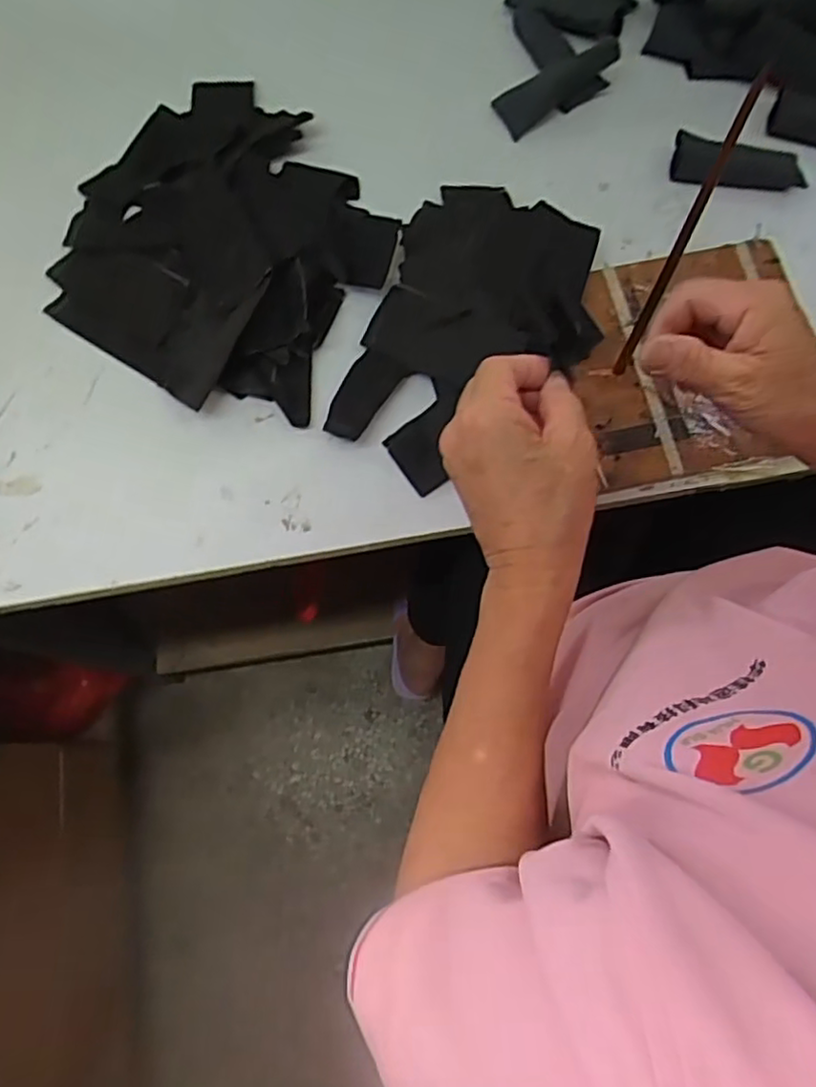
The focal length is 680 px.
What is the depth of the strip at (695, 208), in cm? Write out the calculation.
Endpoints: (766, 68), (617, 375)
Physical size ≈ 19.9 cm
Apparent size = √((766 - 617)² + (375 - 68)²) = 341 px
Distance = focal length × physical size / apparent size = 680 × 19.9 / 341 = 39.7 cm
